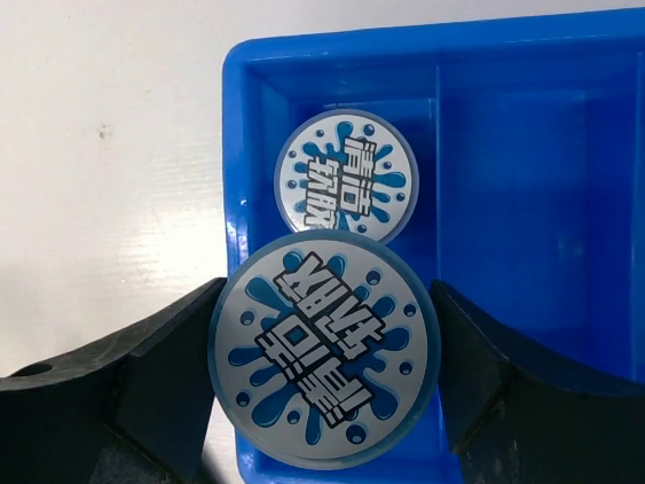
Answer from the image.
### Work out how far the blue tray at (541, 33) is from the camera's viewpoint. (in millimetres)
162 mm

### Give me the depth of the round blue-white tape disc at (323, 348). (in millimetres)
117 mm

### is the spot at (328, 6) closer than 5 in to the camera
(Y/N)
N

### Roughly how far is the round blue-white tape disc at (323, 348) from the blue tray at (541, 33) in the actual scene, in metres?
0.141 m

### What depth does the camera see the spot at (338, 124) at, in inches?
7.5 in

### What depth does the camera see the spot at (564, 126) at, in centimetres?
23.8 cm

